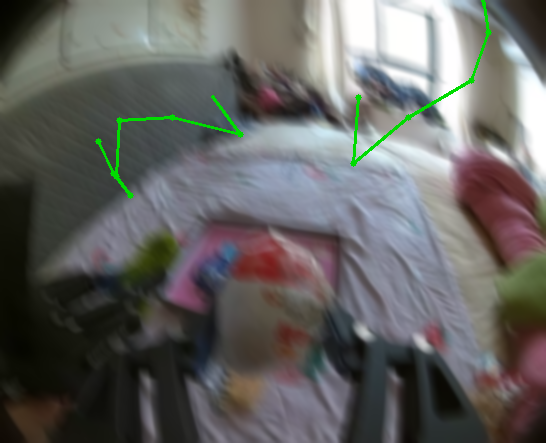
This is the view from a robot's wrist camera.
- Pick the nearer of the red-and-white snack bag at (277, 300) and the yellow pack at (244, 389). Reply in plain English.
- The nearer to the camera, of the red-and-white snack bag at (277, 300) and the yellow pack at (244, 389), is the red-and-white snack bag.
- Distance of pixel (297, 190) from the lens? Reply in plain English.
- In camera coordinates, pixel (297, 190) has a depth of 57.1 cm.
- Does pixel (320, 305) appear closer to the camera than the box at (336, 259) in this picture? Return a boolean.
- true
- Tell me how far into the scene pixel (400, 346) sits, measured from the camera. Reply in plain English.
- The range from the camera to pixel (400, 346) is 6.5 cm.
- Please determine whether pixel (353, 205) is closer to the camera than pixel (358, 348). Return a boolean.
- false
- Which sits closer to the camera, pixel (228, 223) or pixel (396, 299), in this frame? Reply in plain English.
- Out of pixel (228, 223) and pixel (396, 299), closest to the camera is pixel (396, 299).
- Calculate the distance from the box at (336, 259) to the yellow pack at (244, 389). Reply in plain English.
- The distance from the box at (336, 259) to the yellow pack at (244, 389) is 27.9 cm.
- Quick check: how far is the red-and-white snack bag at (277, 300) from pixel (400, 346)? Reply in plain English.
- The Euclidean distance from the red-and-white snack bag at (277, 300) to pixel (400, 346) measures 5.6 cm.
